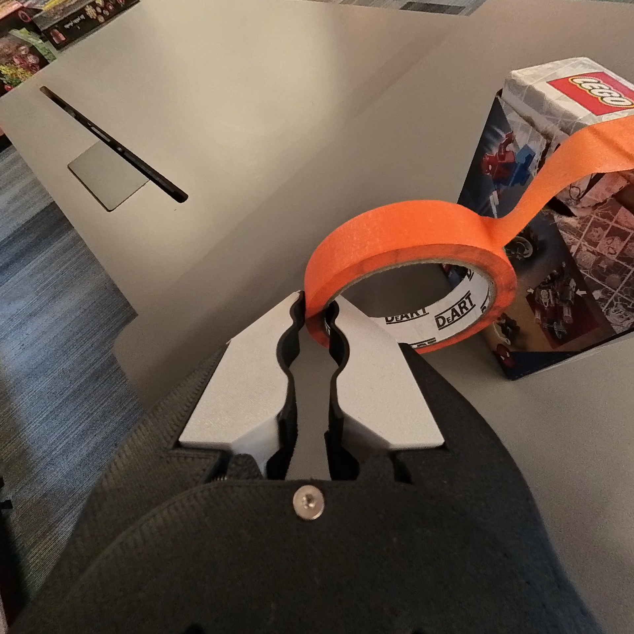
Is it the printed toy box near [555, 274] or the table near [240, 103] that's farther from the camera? the table
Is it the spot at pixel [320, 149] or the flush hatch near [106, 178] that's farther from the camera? the flush hatch near [106, 178]
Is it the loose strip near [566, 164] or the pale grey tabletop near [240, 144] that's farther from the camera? the pale grey tabletop
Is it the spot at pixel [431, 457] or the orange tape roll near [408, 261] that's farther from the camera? the orange tape roll near [408, 261]
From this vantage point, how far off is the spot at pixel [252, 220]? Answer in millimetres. approx. 337 millimetres
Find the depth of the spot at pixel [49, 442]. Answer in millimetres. approx. 1137 millimetres
